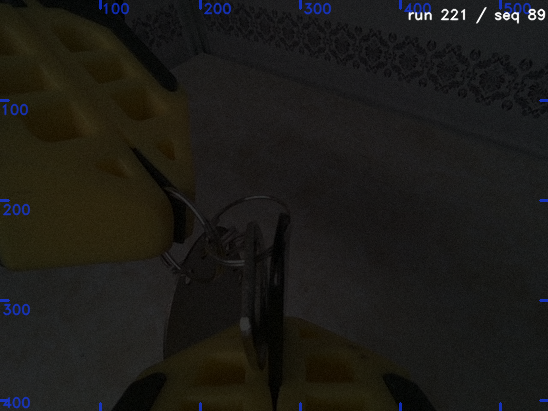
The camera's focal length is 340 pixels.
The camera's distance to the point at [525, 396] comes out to 0.270 m.
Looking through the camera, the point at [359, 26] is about 0.530 m away.
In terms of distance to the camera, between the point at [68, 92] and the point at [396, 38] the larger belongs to the point at [396, 38].
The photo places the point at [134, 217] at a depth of 0.067 m.
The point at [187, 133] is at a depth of 0.083 m.
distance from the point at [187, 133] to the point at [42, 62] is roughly 0.033 m
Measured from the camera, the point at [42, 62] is 0.071 m away.
